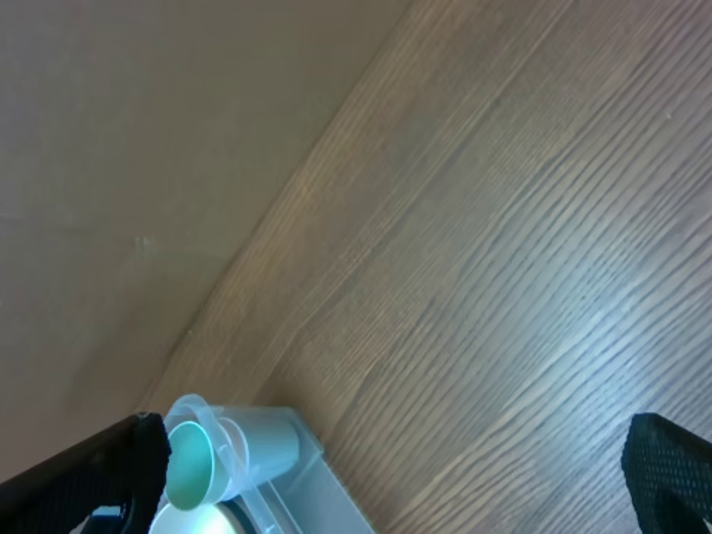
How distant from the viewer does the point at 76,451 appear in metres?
0.080

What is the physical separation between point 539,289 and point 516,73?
211 millimetres

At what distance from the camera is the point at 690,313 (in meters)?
0.341

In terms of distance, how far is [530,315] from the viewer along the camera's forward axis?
0.412 m

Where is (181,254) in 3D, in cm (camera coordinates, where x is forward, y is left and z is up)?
(59.8, 21.0, 1.5)

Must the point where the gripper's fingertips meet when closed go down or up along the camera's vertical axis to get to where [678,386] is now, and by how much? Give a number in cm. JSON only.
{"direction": "down", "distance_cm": 5.4}

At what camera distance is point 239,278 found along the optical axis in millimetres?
643

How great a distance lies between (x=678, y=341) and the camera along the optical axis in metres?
0.343

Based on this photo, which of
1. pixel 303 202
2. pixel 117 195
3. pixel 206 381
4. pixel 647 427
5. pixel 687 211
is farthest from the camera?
pixel 206 381

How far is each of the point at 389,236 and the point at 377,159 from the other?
9.2 cm

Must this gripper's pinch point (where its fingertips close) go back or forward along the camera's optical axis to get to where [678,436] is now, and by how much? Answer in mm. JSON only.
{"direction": "back", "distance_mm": 20}

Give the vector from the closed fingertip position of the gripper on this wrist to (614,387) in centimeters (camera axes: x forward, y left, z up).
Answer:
(27.0, -19.8, -6.1)

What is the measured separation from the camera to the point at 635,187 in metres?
0.375

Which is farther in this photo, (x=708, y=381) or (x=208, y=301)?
(x=208, y=301)

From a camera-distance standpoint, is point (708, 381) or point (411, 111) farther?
point (411, 111)

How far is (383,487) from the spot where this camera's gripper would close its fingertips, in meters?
0.421

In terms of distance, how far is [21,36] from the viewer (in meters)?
0.376

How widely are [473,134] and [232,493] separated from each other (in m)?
0.409

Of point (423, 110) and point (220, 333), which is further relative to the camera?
point (220, 333)

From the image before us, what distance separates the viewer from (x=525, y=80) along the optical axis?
0.445m

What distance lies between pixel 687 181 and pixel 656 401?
17.1 centimetres

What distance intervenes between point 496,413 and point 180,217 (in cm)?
40.0

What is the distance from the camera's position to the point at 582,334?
1.261 feet

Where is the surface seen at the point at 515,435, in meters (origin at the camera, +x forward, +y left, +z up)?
(0.405, -0.138, -0.145)

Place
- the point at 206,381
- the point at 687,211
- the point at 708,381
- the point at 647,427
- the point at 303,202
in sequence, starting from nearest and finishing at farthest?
the point at 647,427, the point at 708,381, the point at 687,211, the point at 303,202, the point at 206,381

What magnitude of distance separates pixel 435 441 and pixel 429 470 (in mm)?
28

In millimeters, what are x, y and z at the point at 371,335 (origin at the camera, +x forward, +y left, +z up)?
(507, -17, -72)
